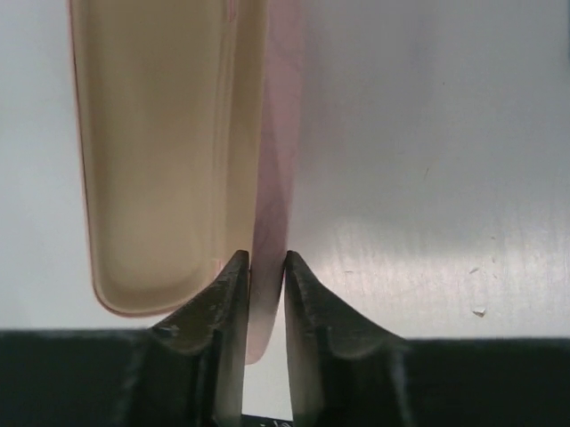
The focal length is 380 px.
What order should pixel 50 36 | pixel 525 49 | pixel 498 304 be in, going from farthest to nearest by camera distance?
pixel 50 36 > pixel 498 304 > pixel 525 49

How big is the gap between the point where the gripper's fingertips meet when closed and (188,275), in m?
0.046

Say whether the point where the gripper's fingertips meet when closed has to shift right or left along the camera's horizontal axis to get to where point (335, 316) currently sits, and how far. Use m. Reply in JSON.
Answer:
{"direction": "right", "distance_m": 0.018}

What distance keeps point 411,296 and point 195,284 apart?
0.318 feet

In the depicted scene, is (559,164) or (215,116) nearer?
(559,164)

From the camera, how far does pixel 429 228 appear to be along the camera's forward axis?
158 mm

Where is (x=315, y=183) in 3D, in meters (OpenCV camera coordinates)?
(0.013, -0.013, 0.169)

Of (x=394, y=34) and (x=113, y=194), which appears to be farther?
(x=113, y=194)

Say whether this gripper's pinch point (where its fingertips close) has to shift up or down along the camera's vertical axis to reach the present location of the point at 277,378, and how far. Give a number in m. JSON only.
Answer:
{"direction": "down", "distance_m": 0.073}

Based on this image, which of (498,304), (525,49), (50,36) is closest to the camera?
(525,49)

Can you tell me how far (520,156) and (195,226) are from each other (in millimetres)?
132

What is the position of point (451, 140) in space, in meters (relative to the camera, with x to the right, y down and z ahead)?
(0.062, -0.027, 0.146)

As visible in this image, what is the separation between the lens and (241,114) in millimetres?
149

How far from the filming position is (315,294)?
9.9cm

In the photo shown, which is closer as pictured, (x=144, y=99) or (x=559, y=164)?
(x=559, y=164)

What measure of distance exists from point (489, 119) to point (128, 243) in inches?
6.03

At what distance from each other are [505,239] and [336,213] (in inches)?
2.62

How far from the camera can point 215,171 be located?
0.549 ft

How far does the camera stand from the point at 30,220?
0.804ft

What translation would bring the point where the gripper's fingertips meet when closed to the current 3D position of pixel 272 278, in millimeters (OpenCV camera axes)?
(3, 6, -12)

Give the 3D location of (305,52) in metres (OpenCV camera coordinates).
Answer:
(0.008, -0.065, 0.155)

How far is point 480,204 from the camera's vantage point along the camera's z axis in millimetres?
149

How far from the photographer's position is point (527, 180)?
5.55 inches

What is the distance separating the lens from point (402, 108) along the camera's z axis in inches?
5.84

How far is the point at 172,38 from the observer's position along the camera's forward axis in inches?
6.09

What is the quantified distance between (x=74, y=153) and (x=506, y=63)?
0.214 metres

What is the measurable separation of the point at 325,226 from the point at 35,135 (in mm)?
182
